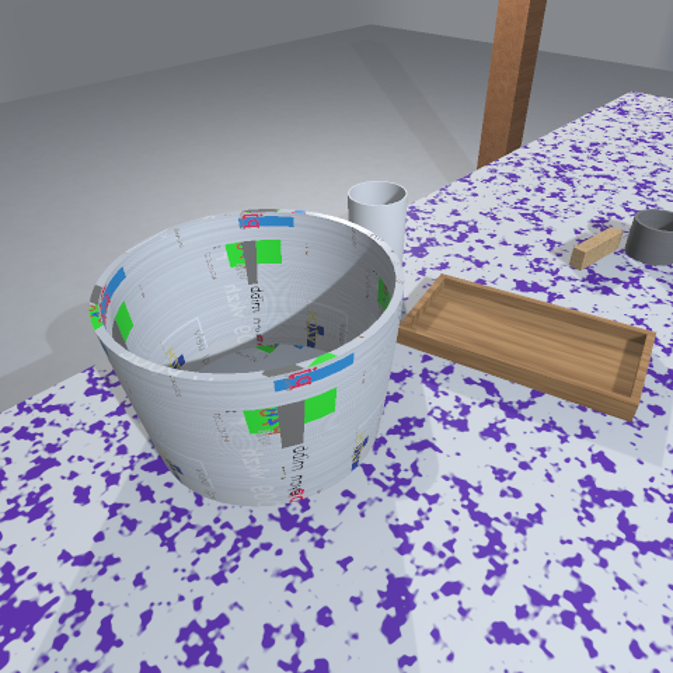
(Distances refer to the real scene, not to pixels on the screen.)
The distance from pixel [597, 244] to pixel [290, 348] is 29.7 centimeters.
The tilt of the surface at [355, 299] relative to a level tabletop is 84°.
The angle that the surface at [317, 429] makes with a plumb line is 6°.
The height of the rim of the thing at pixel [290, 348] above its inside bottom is 10.5 centimeters.
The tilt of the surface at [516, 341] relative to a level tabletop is 0°.
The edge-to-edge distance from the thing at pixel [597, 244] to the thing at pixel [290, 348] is 23.6 centimeters.
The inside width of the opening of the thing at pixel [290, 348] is 16.0 centimeters.
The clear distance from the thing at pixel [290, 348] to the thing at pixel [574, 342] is 3.9 centimeters.
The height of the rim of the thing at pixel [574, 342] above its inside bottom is 1.0 centimeters.
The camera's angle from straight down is 52°.
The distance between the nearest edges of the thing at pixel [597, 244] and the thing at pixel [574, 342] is 8.7 centimeters.
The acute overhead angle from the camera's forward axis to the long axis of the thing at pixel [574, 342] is 58°.
